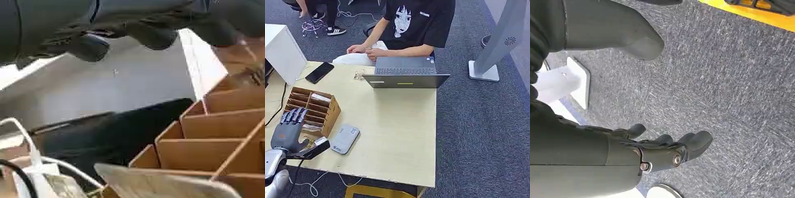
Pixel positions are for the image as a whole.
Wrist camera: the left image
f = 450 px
Input: Is the gap between the camera and the point at [103, 144] smaller than 100cm? Write 1 for yes and 0 for no.
Output: 1
Input: Work out how far the point at [125, 187] is from the camera's viewpoint.
Output: 11.5cm
Input: How far is the point at [253, 66] from where the picture was taken?
Output: 25.9cm
Input: Depth check: is the point at [95, 155] in front of the point at [209, 74] from the camera's point of view? Write 1 for yes and 0 for no.
Output: 0
Input: Camera-to-point at [88, 139] range?
Output: 66.3cm
